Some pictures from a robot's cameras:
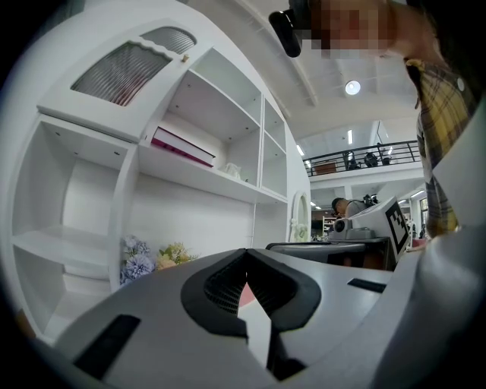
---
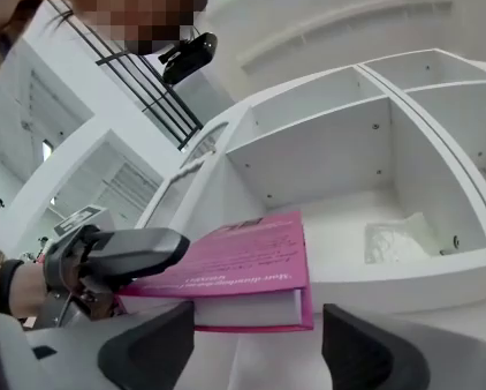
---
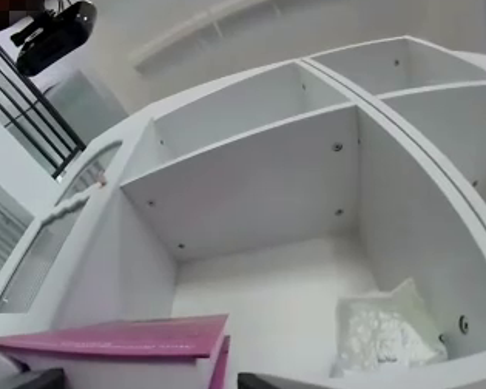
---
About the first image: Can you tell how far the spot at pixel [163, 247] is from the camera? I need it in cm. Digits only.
37.5
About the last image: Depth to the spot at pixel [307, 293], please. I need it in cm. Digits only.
38.6
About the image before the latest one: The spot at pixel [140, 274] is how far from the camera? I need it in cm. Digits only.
9.5
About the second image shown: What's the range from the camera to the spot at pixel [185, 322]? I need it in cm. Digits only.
7.0
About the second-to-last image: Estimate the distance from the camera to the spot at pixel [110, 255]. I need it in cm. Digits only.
9.1
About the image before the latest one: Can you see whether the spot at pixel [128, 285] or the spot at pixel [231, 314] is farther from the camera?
spot at pixel [128, 285]
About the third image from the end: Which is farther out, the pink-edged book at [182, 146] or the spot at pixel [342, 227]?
pink-edged book at [182, 146]
